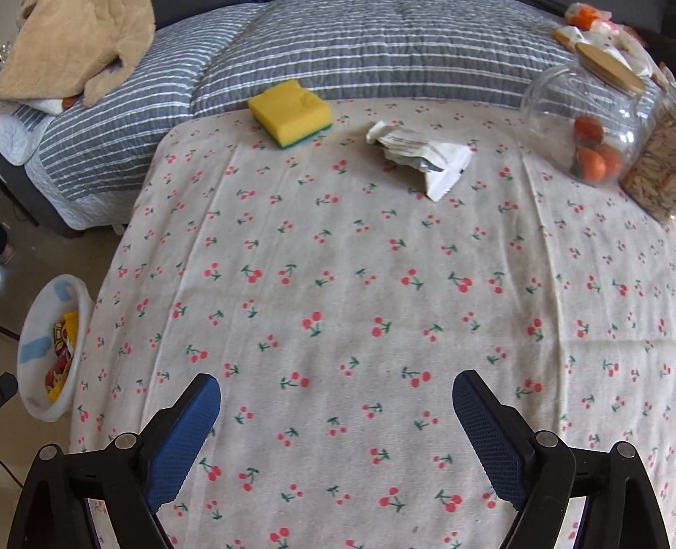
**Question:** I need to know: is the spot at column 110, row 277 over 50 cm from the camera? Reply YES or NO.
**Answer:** NO

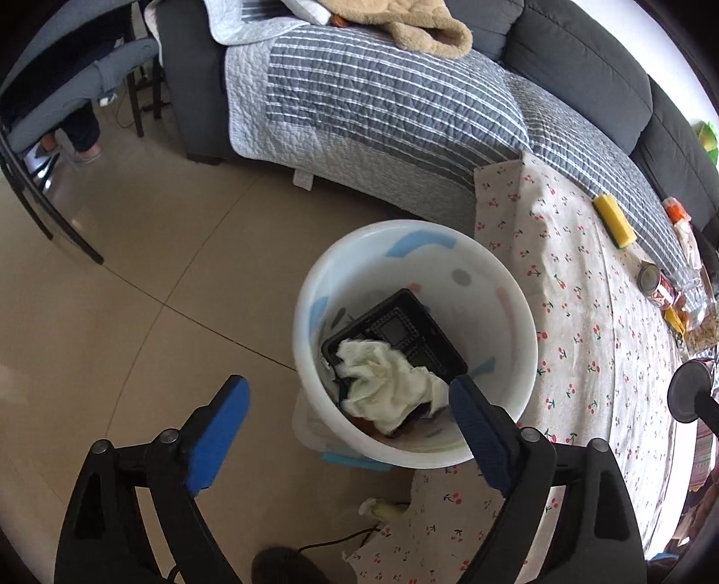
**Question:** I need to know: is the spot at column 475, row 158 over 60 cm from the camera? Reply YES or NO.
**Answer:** NO

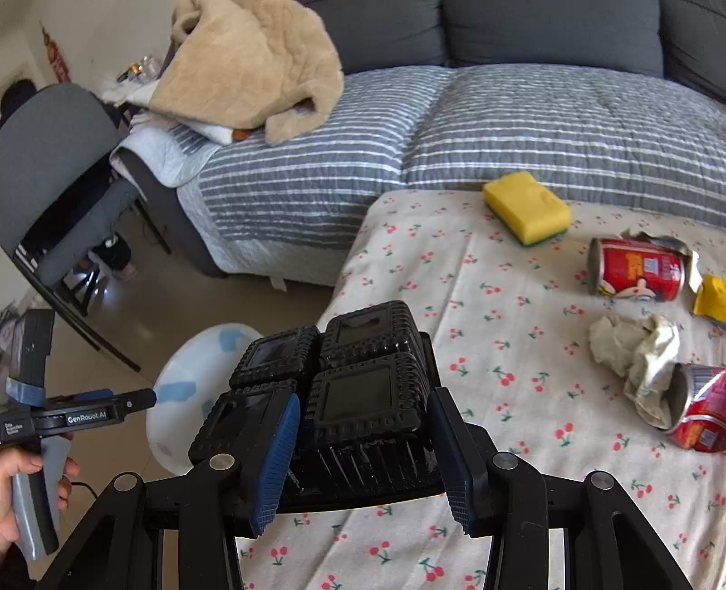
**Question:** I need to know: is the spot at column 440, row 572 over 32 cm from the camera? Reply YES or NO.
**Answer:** NO

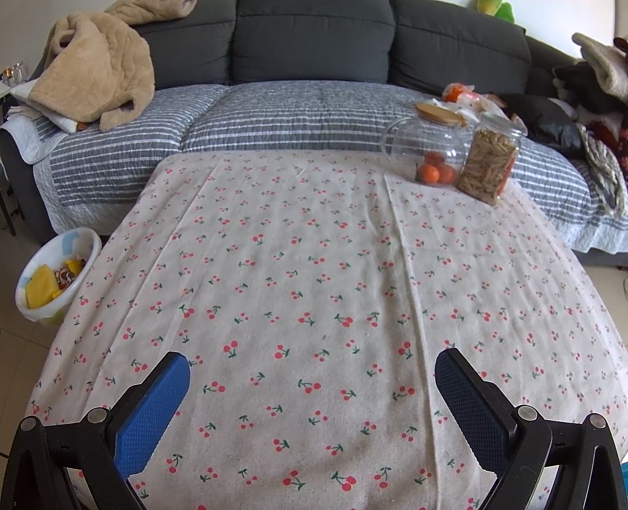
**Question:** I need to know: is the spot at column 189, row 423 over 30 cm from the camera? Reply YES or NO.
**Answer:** NO

